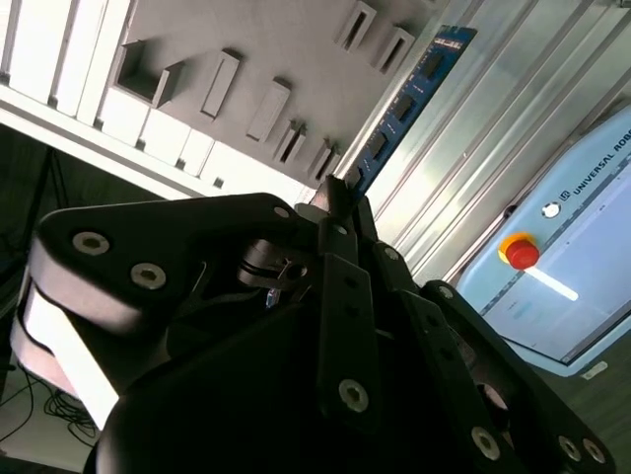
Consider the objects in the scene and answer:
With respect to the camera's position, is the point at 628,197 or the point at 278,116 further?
the point at 628,197

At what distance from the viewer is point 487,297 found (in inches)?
16.92

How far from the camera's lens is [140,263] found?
0.248 feet

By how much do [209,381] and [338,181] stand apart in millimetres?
113

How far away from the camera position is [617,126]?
0.336 meters

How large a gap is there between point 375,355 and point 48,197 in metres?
1.383

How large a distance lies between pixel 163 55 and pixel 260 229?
0.925 feet

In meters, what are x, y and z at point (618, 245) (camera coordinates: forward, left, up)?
(0.406, -0.320, -0.012)

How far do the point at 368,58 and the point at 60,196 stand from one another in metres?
1.190

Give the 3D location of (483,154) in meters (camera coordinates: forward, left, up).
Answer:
(0.379, -0.165, 0.077)

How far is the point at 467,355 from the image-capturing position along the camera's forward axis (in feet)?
0.367

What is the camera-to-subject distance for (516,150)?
1.239ft

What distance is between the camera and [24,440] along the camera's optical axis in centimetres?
168.2

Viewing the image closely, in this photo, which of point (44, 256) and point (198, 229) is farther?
point (198, 229)

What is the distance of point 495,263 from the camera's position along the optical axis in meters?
0.405

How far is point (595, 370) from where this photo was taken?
6.049ft

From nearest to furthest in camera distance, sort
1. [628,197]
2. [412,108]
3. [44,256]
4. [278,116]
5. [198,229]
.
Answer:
[44,256] < [198,229] < [412,108] < [278,116] < [628,197]

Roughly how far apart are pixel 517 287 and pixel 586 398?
6.763 ft

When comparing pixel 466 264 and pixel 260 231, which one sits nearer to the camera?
pixel 260 231

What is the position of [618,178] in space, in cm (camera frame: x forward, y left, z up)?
(36.4, -28.7, 5.2)

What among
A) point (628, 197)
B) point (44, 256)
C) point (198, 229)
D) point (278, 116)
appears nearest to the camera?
point (44, 256)

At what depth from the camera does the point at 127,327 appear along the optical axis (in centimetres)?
7.0

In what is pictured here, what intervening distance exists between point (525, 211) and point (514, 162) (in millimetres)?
50
